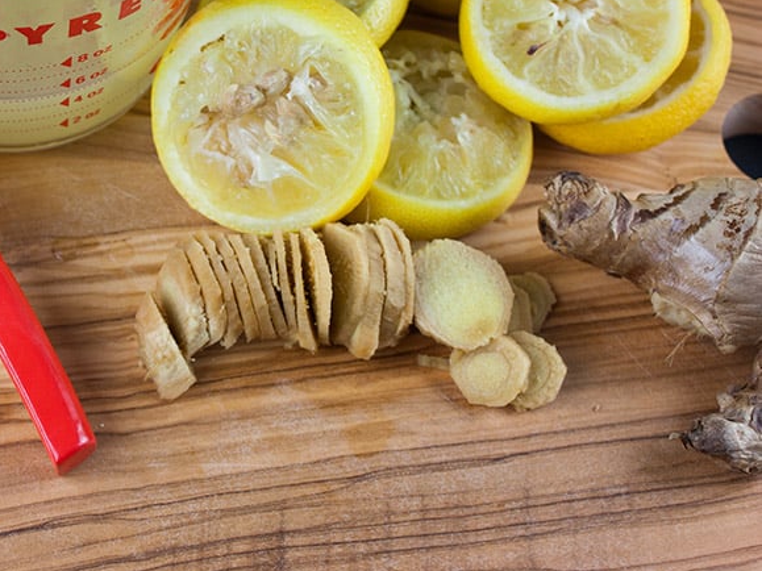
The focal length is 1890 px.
What is the distance between the camera and the squeezed lemon half at (x=271, y=109) (centimetres)? Roughly is fine. Just the number.
=> 47
What is the depth value of the ginger slice at (x=373, y=301) (centimetres)? Roughly is fine. Just the number.
=> 46
What distance separates the pile of ginger slices from the camera (centimetres)? Roughly is fine. Just the number.
=> 46
Now find how far the spot at pixel (x=304, y=84) is from the spot at pixel (x=365, y=403). Measure in centimetres. Roughly is fine. Just the number.
=> 8
Estimate the real-world distance between the pile of ginger slices at (x=352, y=305) and the squeezed lemon half at (x=271, y=109). Measure in centimetres. Roughly is fine. Just the number.
=> 5
How far back from the lens is the spot at pixel (x=305, y=179) (centimetres)? Roughly is fine. Just the number.
=> 47
depth of the spot at pixel (x=365, y=403)
Measure in centimetres. Roughly is fine. Just the number.
=> 46
